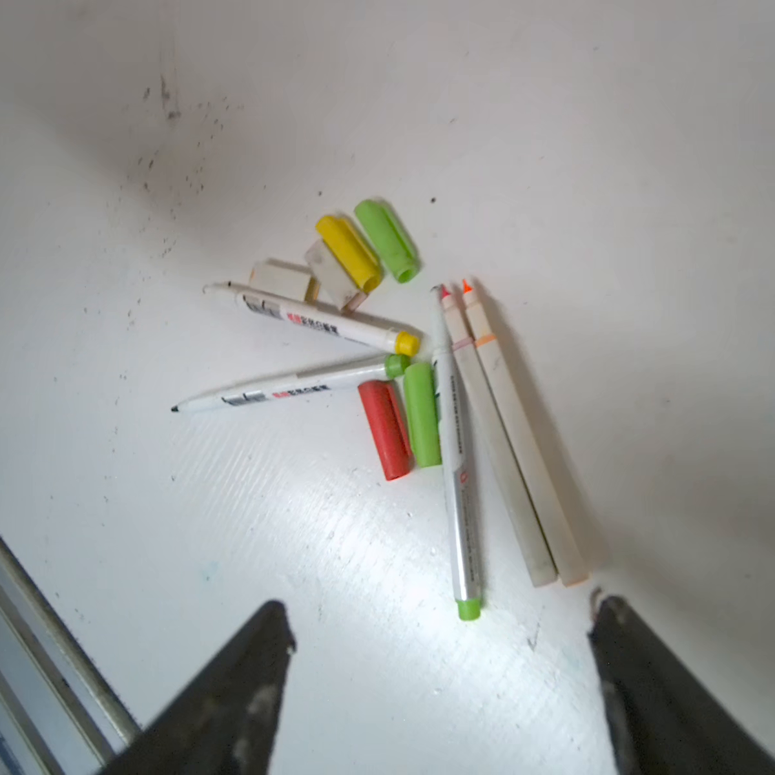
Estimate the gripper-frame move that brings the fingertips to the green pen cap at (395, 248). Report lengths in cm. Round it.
Left by 2 cm, up by 5 cm and forward by 14 cm

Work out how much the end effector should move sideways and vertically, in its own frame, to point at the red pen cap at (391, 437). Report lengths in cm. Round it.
Left by 2 cm and down by 2 cm

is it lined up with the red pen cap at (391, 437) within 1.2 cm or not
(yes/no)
No

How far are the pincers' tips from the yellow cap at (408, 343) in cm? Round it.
12 cm

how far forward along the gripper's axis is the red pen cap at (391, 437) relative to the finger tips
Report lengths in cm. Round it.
10 cm

